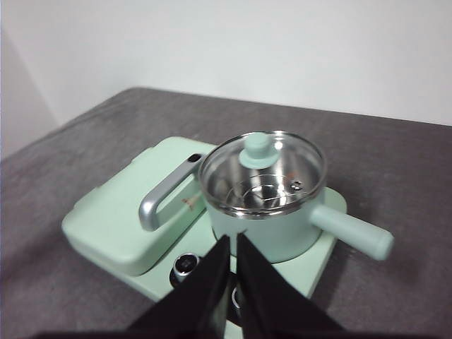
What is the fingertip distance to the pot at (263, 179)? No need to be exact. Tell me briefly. It's 0.27 m.
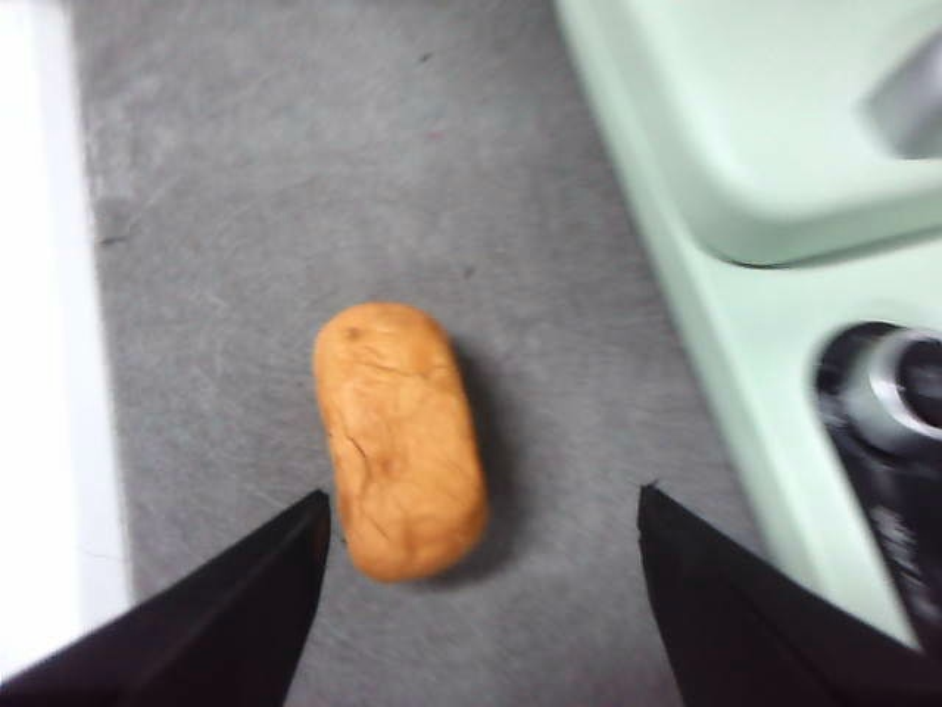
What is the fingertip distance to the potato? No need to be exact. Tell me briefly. It's 0.09 m.
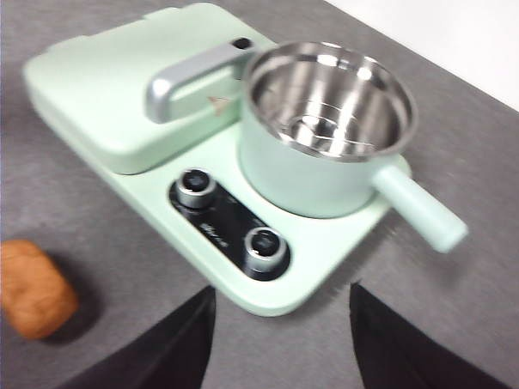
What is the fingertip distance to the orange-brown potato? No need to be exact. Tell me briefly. It's 0.25 m.
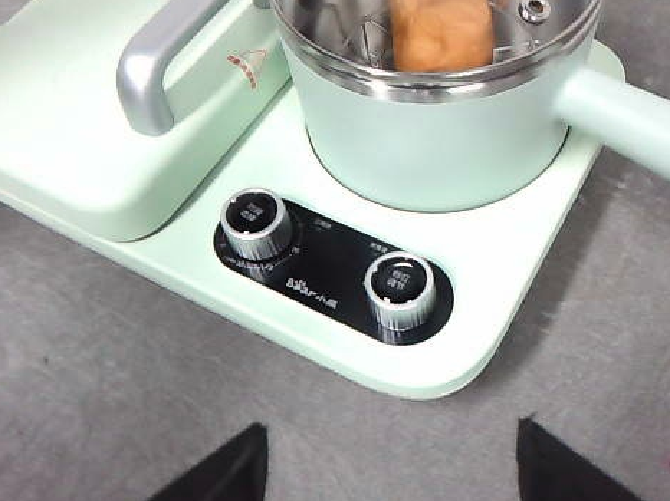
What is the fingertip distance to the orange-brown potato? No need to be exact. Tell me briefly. It's 0.24 m.
